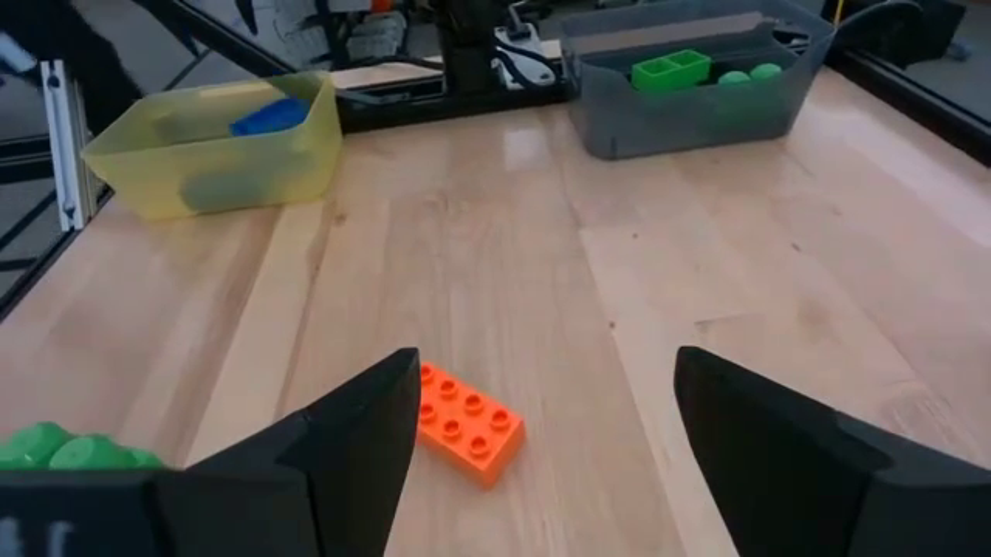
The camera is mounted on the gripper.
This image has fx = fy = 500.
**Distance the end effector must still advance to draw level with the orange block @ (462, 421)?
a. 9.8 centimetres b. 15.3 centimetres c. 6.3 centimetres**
a. 9.8 centimetres

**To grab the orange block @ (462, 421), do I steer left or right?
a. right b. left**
b. left

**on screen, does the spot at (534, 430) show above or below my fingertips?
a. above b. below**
b. below

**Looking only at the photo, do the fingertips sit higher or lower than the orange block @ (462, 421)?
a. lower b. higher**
b. higher

